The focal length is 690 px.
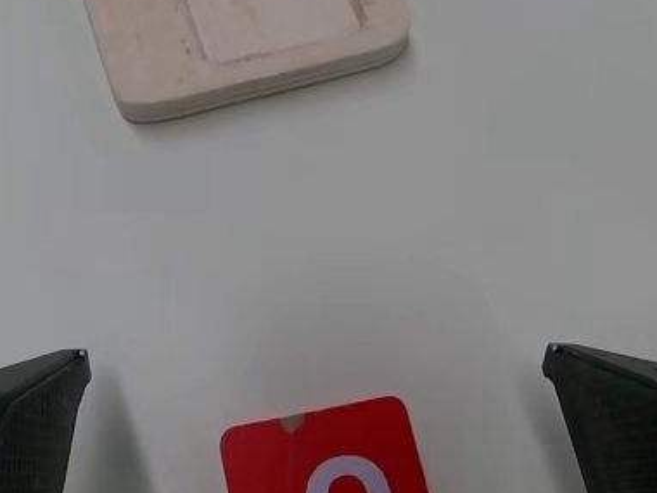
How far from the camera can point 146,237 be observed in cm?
12.8

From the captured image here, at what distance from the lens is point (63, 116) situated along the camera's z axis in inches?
5.28

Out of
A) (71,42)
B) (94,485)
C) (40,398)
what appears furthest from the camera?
(71,42)

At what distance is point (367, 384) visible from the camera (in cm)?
12.3

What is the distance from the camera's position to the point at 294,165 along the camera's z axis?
0.456 ft

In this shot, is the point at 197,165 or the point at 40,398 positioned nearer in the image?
the point at 40,398

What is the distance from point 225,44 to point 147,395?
0.236 feet

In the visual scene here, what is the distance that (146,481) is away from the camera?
11.1 cm

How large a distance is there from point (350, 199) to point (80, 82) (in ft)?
0.195

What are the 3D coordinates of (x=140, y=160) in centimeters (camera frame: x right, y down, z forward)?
(-3.7, -1.7, 13.4)

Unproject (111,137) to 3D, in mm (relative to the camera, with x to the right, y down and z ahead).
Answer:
(-43, -22, 134)

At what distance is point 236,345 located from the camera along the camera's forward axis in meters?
0.122

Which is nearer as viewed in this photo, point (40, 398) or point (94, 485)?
point (40, 398)

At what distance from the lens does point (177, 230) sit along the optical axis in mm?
130

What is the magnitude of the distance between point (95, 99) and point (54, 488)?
8.3 centimetres

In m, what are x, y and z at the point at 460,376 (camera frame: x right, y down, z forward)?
(0.024, 0.024, 0.126)

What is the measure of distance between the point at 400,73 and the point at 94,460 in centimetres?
9.9

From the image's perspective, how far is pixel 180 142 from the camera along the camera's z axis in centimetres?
13.6

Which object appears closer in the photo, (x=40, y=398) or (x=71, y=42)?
(x=40, y=398)

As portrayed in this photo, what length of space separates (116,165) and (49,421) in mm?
65

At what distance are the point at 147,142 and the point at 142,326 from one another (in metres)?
0.038

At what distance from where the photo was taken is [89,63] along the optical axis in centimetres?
13.9

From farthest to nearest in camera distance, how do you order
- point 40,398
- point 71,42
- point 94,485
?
point 71,42 → point 94,485 → point 40,398
